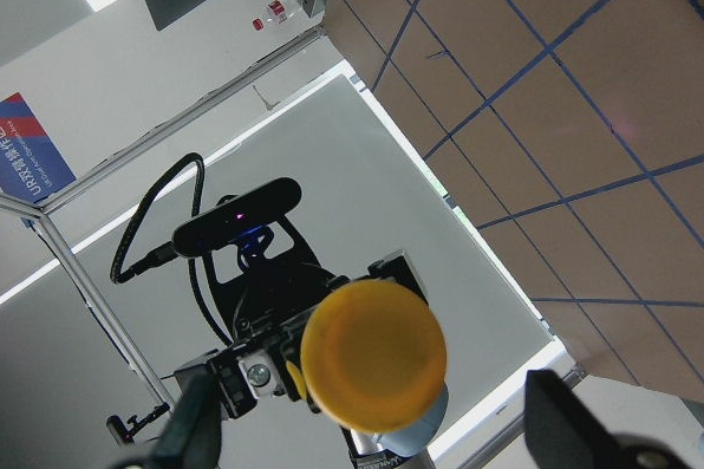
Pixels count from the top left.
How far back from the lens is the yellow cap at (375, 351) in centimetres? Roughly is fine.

15

